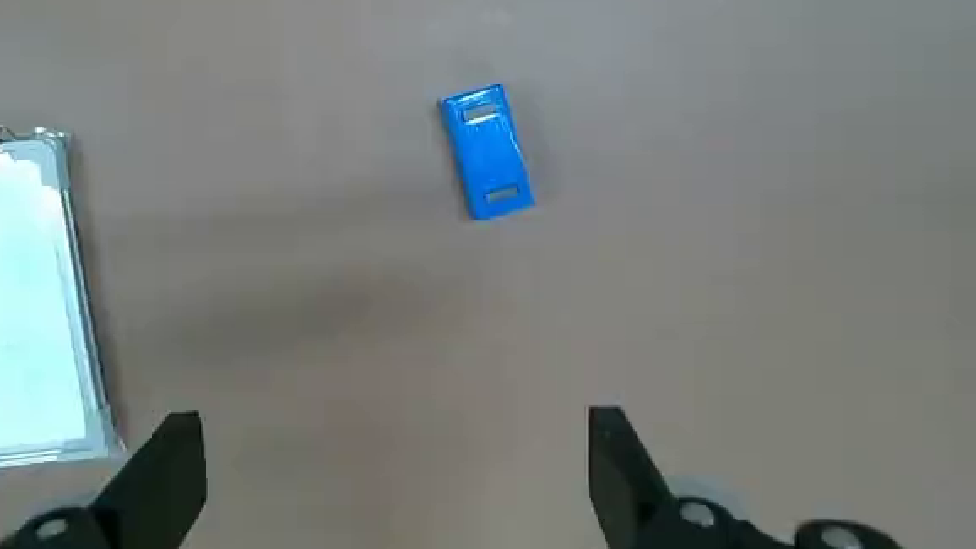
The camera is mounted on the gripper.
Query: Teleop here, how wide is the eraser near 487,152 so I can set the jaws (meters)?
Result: To grasp the eraser near 487,152, the gripper must open about 0.057 m.
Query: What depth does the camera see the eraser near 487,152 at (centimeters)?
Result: The depth of the eraser near 487,152 is 55.0 cm.
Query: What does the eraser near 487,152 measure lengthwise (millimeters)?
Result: The maximum extent of the eraser near 487,152 is roughly 108 mm.
